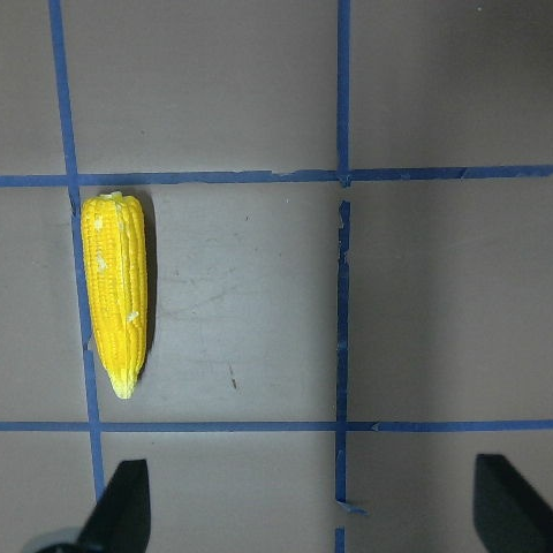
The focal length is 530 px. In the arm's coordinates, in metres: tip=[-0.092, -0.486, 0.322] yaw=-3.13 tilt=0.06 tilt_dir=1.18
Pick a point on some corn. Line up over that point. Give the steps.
Corn: pixel (113, 225)
Spot straight below the gripper: (290, 280)
Error right in the picture: about -0.144 m
Error up in the picture: about 0.056 m
Picture right, in the arm's axes = (cos(yaw), sin(yaw)) = (cos(-3.13), sin(-3.13)) = (-1.000, -0.012)
Picture up, in the arm's axes = (-sin(yaw), cos(yaw)) = (0.012, -1.000)
Move = error right * picture right + error up * picture up = -0.144 * (-1.000, -0.012) + 0.056 * (0.012, -1.000) = (0.145, -0.054) m
Goal = tip + move = (-0.092, -0.486) + (0.145, -0.054) = (0.053, -0.540) m
Distance to move = sqrt(0.145^2 + (-0.054)^2) = 0.155 m
Lined up before the move (within 0.02 m)? 0.155 >= 0.02, so no
